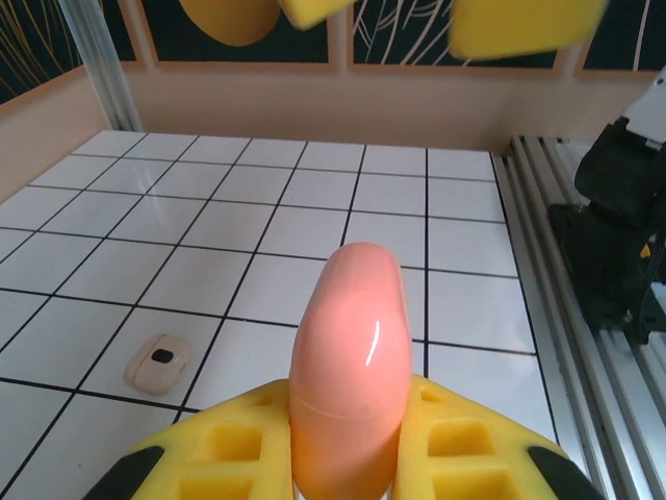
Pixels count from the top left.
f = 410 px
- ok so pixel (x=405, y=217) and the closed charging case located at (x=349, y=364), which one is further away from the camera in this shot
= pixel (x=405, y=217)
- What's the depth of pixel (x=316, y=482) in this frame, in mm? Leave out the unit.
= 71
- What is the true 3D distance from the closed charging case located at (x=349, y=364) to pixel (x=405, y=217), in mm? Leave out the unit.
= 485
- From where this photo was taken, how far away is pixel (x=565, y=145), in mm? Leave out the unit.
= 670
- How far back from the lens is pixel (x=86, y=274), in mm? Leave out the unit.
= 470
- How far is pixel (x=87, y=231) from me, looking through this camera, in mm? Leave out the unit.
= 532
- Is pixel (x=546, y=238) farther from the camera than pixel (x=253, y=422)? Reply YES or NO.
= YES.
- Compute the norm of the vector from pixel (x=316, y=482) to pixel (x=253, y=422). [mm] Leave out the unit.
= 15
